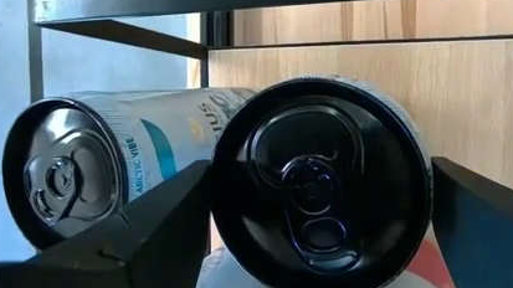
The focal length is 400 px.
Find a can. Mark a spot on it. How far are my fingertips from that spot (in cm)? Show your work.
Where the fingertips would meet: pixel (320, 179), depth ≈ 11.0 cm
Can: pixel (97, 143), depth ≈ 12.1 cm
Forward = object depth - fingertip depth = 12.1 - 11.0 = 1.1 cm
Right of the fingertips ≈ -6.6 cm
Down from the fingertips ≈ -0.9 cm
Total distance = √(forward² + right² + down²) = √(1.1² + (-6.6)² + (-0.9)²) = 6.8 cm
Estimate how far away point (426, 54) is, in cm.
23.0
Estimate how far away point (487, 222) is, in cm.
7.7
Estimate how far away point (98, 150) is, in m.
0.122
